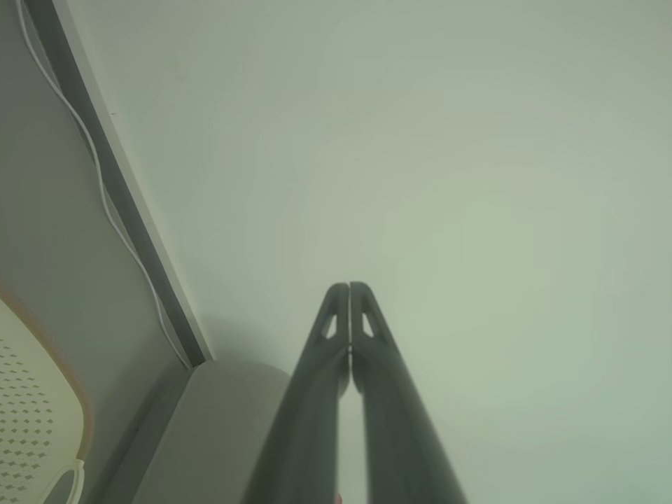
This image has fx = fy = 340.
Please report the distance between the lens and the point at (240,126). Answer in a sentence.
The range from the camera to the point at (240,126) is 0.624 m.
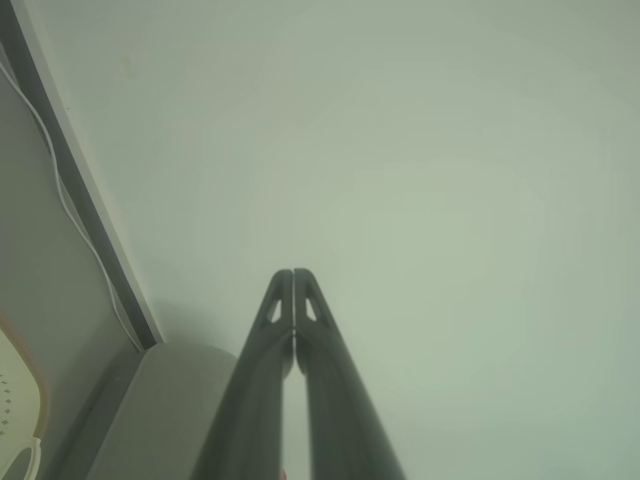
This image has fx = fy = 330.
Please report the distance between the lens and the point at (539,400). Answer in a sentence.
The range from the camera to the point at (539,400) is 1.006 m.
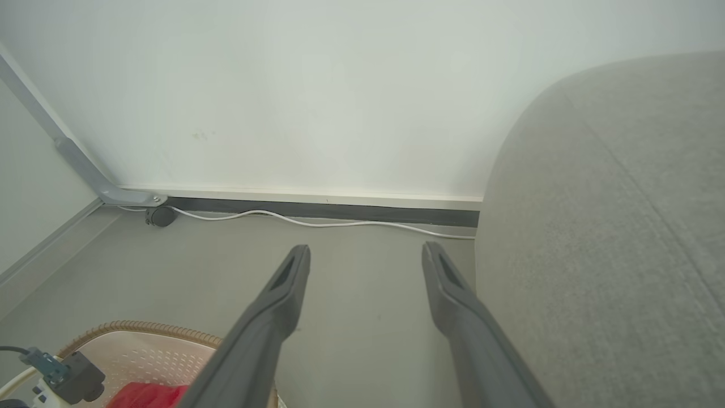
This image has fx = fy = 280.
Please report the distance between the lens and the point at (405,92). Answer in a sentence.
The range from the camera to the point at (405,92) is 0.447 m.
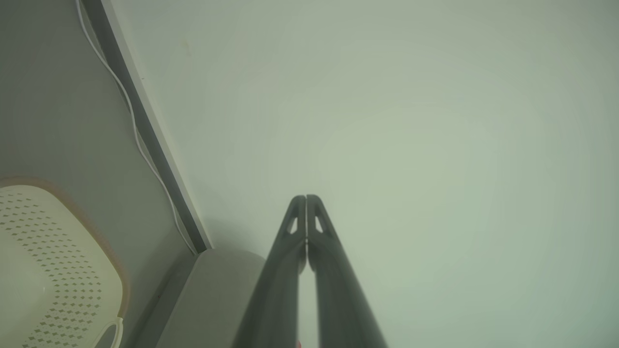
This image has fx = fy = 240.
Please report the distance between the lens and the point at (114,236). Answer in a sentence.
The range from the camera to the point at (114,236) is 0.570 m.
